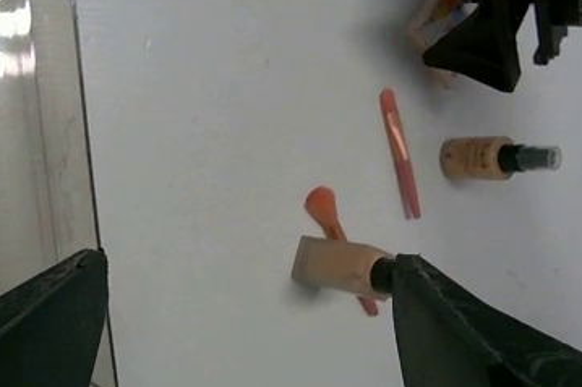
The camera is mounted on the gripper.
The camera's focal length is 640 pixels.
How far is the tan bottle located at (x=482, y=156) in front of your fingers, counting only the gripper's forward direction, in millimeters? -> 270 millimeters.
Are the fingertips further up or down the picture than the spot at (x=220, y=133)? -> Down.
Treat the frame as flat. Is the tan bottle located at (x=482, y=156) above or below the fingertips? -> Above.
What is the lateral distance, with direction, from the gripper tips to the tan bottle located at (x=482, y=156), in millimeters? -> Right by 176 millimeters.
